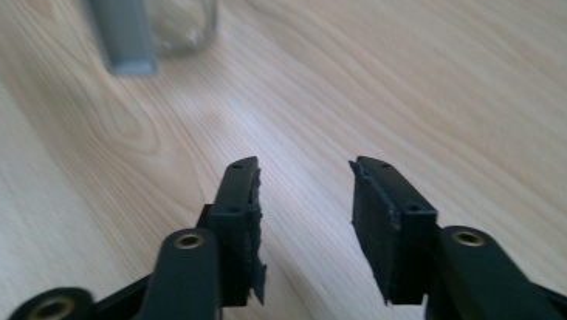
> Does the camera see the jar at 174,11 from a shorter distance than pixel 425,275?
No
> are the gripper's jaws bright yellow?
no, they're black
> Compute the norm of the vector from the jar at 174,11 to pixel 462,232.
20.8 cm
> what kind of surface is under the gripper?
a light wood-look surface
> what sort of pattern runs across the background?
wavy wood grain lines
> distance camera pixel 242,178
8.8 cm
